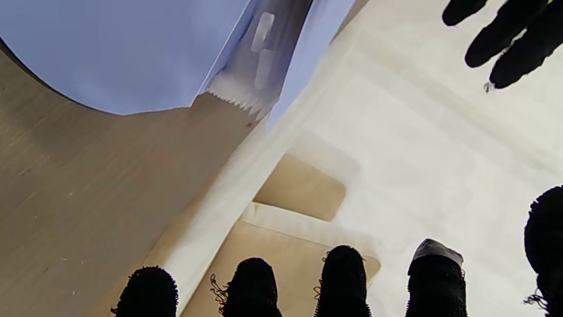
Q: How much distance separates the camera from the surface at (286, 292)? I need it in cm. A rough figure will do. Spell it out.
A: fifty-one centimetres
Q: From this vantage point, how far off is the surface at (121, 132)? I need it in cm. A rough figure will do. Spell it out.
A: twenty-four centimetres
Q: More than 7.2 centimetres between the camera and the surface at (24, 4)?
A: yes
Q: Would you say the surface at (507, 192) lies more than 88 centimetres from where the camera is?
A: no
